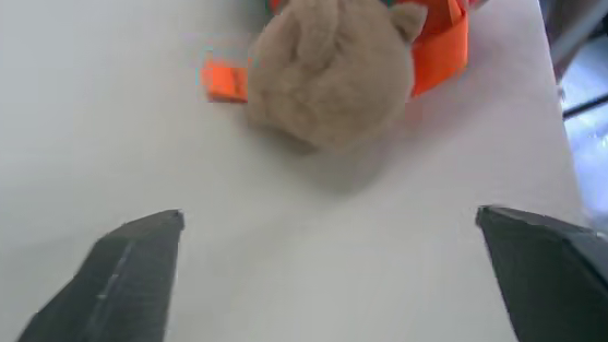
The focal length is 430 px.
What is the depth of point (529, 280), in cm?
8.2
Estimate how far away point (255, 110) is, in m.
0.219
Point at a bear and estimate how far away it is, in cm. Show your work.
Pixel: (329, 63)
Opposite edges: (264, 28), (408, 96)
Size in the image = sqrt((408 - 264)**2 + (96 - 28)**2) = 159 px
Real size ~ 7.1 cm
Distance from the camera = focal length * real size / size in the image = 430 * 7.1 / 159 = 19.2 cm
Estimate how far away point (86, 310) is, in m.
0.060
